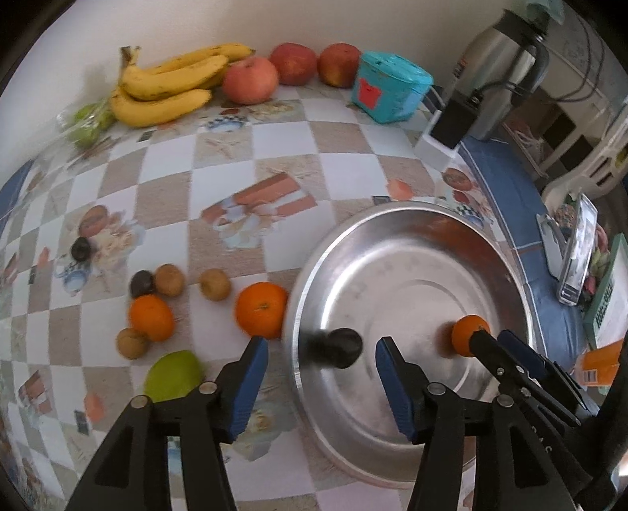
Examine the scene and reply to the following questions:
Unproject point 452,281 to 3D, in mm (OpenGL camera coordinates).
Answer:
(134, -23, -209)

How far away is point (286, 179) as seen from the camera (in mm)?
230

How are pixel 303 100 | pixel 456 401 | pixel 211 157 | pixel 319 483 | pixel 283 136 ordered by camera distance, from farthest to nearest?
pixel 303 100
pixel 283 136
pixel 211 157
pixel 319 483
pixel 456 401

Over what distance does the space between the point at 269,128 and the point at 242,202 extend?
0.11 m

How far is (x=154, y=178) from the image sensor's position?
0.22m

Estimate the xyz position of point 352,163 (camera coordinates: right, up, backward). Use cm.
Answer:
(4.0, 9.9, -24.9)

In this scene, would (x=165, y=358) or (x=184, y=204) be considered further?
(x=184, y=204)

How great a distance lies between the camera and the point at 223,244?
0.20 meters

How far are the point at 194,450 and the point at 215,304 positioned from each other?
142 mm

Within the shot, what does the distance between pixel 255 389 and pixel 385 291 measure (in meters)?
0.14

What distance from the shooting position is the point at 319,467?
13.5 centimetres

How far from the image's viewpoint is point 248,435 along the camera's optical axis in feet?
0.46

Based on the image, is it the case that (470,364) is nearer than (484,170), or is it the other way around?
(470,364)

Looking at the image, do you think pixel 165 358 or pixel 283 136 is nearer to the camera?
pixel 165 358

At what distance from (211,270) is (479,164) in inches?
15.18

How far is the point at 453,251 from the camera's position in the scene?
8.43 inches

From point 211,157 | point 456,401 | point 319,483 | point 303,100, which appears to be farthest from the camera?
point 303,100

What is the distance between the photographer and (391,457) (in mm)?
134

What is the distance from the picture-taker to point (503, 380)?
4.16 inches

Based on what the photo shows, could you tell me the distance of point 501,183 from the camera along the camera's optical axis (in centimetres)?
29.2

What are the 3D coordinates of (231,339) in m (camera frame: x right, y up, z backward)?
(-0.063, -0.062, -0.170)

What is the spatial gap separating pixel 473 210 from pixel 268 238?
24.3 cm

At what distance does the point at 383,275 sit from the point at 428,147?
0.587 feet
